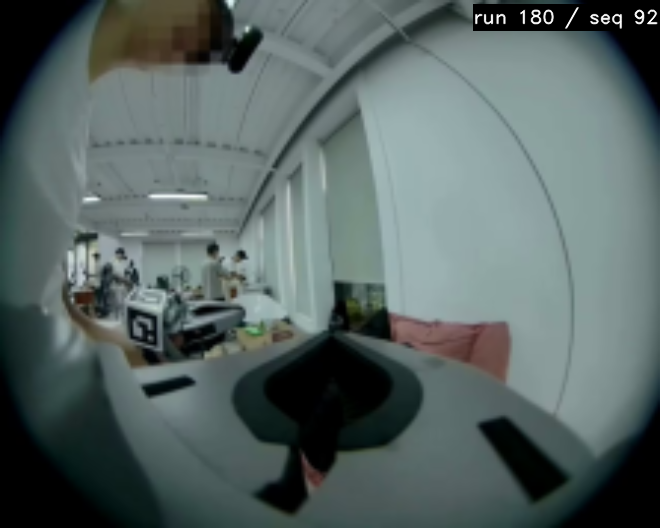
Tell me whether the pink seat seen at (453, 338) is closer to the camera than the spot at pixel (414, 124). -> yes
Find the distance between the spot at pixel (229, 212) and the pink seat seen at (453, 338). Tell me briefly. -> ~5.55 m
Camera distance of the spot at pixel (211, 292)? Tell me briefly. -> The spot at pixel (211, 292) sits about 2.43 m away.
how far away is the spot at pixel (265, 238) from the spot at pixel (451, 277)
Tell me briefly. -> Close to 3.73 m.
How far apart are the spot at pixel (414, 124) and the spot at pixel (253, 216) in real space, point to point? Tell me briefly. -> I'd say 4.41 m.
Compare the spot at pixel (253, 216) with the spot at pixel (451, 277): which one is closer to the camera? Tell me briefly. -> Closer: the spot at pixel (451, 277)
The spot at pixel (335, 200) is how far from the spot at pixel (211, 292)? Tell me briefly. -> That's roughly 2.68 m.
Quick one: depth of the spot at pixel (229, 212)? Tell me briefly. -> I'd say 4.28 m.
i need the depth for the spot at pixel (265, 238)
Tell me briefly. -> I'd say 3.62 m.
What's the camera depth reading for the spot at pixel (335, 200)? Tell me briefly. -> The depth is 1.55 m.
